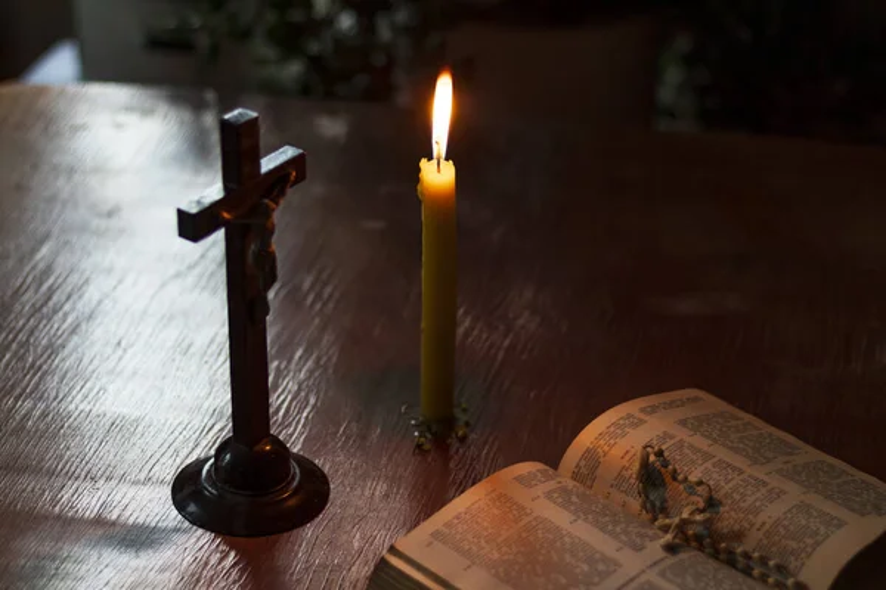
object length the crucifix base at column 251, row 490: 0.080 m
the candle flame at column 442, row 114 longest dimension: 0.047 m
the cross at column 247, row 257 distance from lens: 0.905 m
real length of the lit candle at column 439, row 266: 0.191 m
